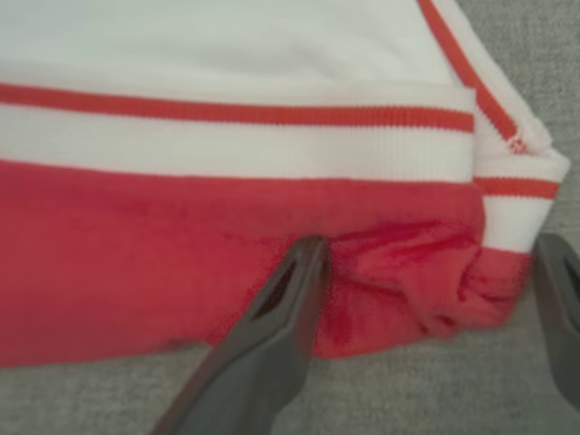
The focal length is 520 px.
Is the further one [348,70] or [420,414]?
[348,70]

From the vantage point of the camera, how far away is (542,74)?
10.1 cm

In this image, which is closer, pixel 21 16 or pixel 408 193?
pixel 408 193

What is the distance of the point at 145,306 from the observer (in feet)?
0.335

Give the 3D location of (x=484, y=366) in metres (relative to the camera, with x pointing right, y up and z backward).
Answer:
(0.034, -0.027, -0.087)

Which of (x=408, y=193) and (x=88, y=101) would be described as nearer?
(x=408, y=193)

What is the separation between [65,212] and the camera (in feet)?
0.364

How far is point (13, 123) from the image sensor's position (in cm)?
11.9

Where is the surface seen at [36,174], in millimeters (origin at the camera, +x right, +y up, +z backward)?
(-49, 8, -114)

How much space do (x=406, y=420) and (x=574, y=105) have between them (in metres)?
0.071

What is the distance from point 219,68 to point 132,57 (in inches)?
0.74

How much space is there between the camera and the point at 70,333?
103 millimetres

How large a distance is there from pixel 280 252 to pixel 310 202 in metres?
0.011

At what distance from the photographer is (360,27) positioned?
112 millimetres

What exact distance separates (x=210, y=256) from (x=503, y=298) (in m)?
0.056

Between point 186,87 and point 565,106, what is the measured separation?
0.080m

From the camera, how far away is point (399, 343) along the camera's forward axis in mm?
91

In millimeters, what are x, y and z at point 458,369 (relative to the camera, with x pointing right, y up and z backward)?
(29, -27, -88)

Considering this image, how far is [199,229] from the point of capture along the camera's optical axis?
107mm

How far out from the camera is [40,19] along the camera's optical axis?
12.6cm

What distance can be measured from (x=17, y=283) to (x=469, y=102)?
9.2 cm
